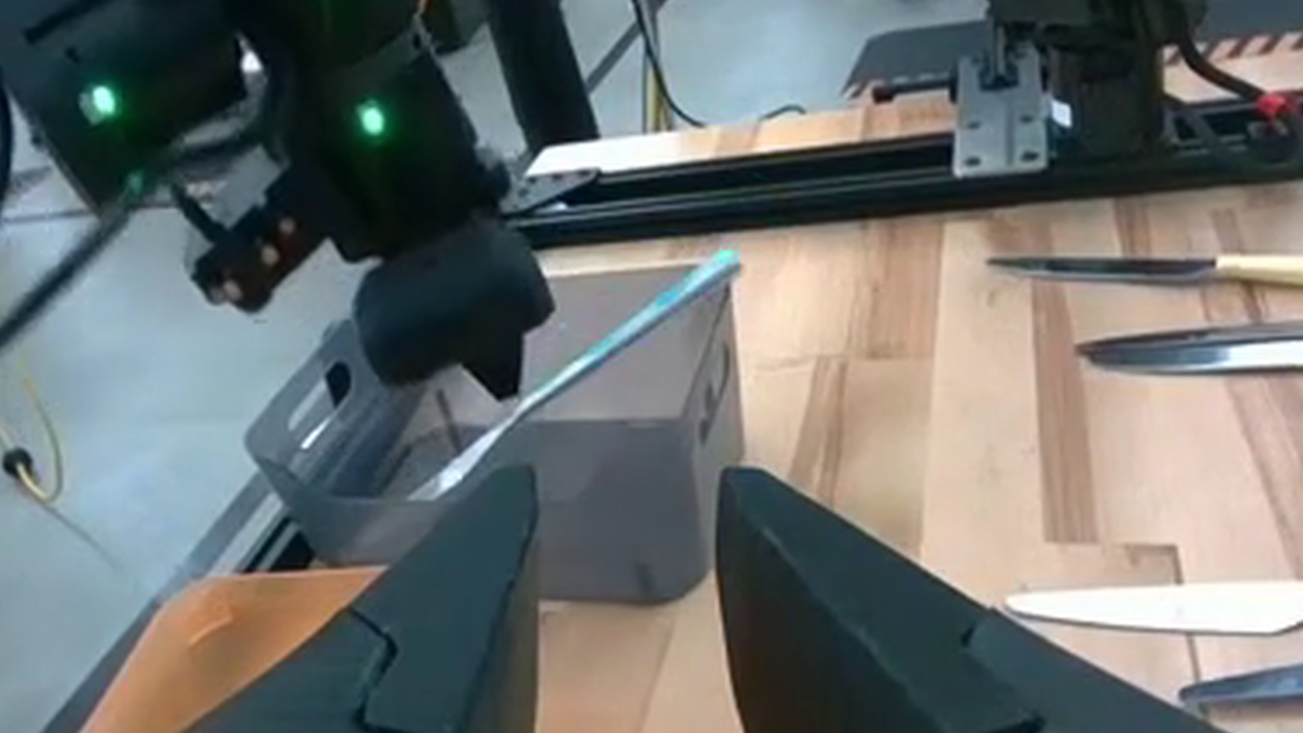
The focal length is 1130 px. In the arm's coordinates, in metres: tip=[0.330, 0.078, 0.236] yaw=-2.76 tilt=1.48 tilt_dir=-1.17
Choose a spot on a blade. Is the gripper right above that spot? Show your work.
Blade: pixel (1186, 606)
Going straight down, the gripper lands: below the picture
Gap right in the picture: about 0.157 m
Gap up in the picture: about 0.208 m
Picture right, in the arm's axes = (cos(yaw), sin(yaw)) = (cos(-2.76), sin(-2.76)) = (-0.928, -0.372)
Picture up, in the arm's axes = (-sin(yaw), cos(yaw)) = (0.372, -0.928)
Move = gap right * picture right + gap up * picture up = 0.157 * (-0.928, -0.372) + 0.208 * (0.372, -0.928) = (-0.068, -0.251) m
Goal = tip + move = (0.330, 0.078) + (-0.068, -0.251) = (0.262, -0.173) m
Distance to move = sqrt((-0.068)^2 + (-0.251)^2) = 0.260 m
Lined up (within 0.02 m)? 0.260 >= 0.02, so no
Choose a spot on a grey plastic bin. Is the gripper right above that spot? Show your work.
Grey plastic bin: pixel (630, 446)
Going straight down, the gripper lands: below the picture
Gap right in the picture: about -0.014 m
Gap up in the picture: about 0.268 m
Picture right, in the arm's axes = (cos(yaw), sin(yaw)) = (cos(-2.76), sin(-2.76)) = (-0.928, -0.372)
Picture up, in the arm's axes = (-sin(yaw), cos(yaw)) = (0.372, -0.928)
Move = gap right * picture right + gap up * picture up = -0.014 * (-0.928, -0.372) + 0.268 * (0.372, -0.928) = (0.113, -0.243) m
Goal = tip + move = (0.330, 0.078) + (0.113, -0.243) = (0.443, -0.165) m
Distance to move = sqrt(0.113^2 + (-0.243)^2) = 0.268 m
Lined up (within 0.02 m)? 0.268 >= 0.02, so no
